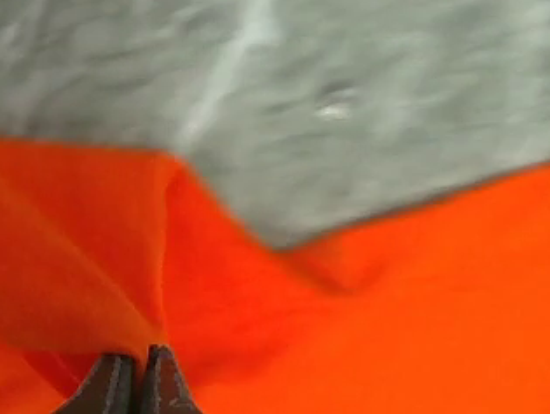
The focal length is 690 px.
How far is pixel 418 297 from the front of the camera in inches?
11.21

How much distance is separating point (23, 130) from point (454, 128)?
6.36 inches

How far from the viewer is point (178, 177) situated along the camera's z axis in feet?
0.66

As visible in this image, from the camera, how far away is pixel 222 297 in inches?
8.80

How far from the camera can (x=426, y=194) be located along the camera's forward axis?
27.1cm

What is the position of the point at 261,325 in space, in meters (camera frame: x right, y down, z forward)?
(-0.005, 0.042, 0.239)

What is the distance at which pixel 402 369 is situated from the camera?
11.66 inches

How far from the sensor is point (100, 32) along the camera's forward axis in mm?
177

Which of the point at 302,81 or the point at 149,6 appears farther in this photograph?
the point at 302,81

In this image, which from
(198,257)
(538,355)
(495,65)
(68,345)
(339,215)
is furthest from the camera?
(538,355)

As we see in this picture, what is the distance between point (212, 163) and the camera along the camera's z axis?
0.21 m

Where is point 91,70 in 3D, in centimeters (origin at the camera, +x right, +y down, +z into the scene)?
(-4.8, -3.6, 17.9)

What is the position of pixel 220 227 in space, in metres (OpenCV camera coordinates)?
(-0.017, 0.007, 0.215)

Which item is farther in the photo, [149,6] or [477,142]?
[477,142]

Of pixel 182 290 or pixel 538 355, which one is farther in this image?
pixel 538 355

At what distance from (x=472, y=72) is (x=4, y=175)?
0.17m

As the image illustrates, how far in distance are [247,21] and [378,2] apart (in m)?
0.05

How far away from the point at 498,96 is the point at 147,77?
14.7 centimetres

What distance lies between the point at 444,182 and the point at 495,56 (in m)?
0.05

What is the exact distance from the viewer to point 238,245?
220mm

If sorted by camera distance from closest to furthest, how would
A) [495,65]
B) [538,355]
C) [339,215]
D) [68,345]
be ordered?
[68,345], [339,215], [495,65], [538,355]

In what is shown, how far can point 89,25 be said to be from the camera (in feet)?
0.57

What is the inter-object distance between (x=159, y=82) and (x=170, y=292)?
64 millimetres
